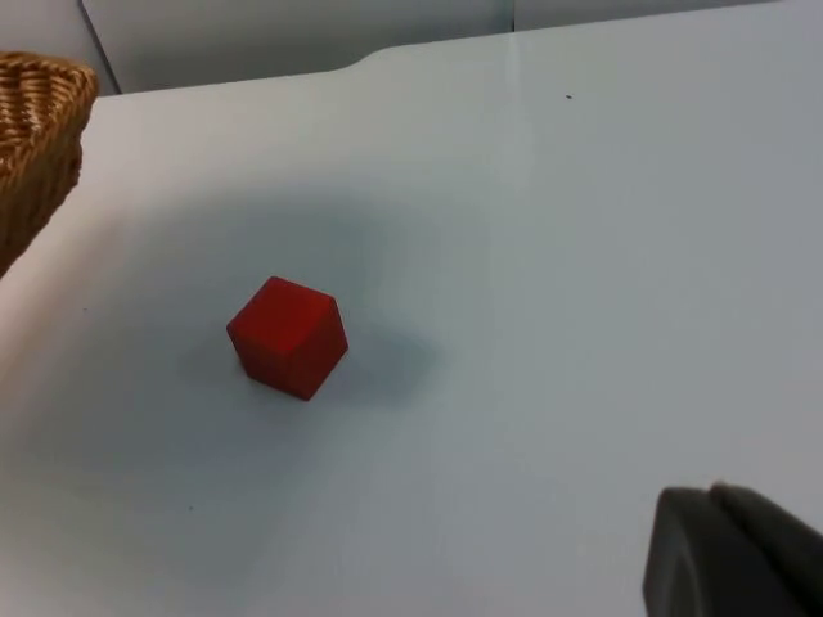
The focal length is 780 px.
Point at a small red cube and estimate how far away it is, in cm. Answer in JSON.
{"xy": [291, 338], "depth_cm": 46.7}
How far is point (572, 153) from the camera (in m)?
0.626
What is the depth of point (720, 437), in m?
0.450
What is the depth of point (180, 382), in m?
0.518
